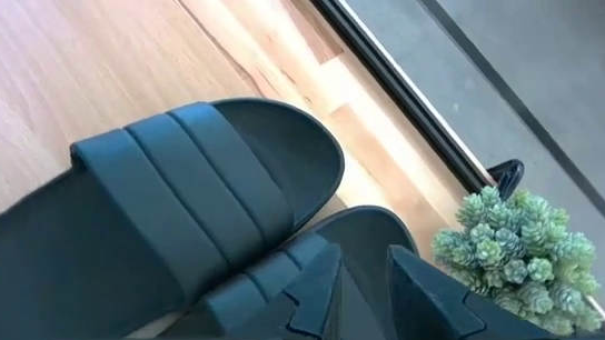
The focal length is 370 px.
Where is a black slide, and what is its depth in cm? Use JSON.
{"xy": [190, 188], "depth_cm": 17.3}
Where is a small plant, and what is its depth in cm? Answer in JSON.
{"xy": [514, 256], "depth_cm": 30.9}
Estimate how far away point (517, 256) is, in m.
0.31
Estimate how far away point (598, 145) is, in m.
1.79
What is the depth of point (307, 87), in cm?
43.2
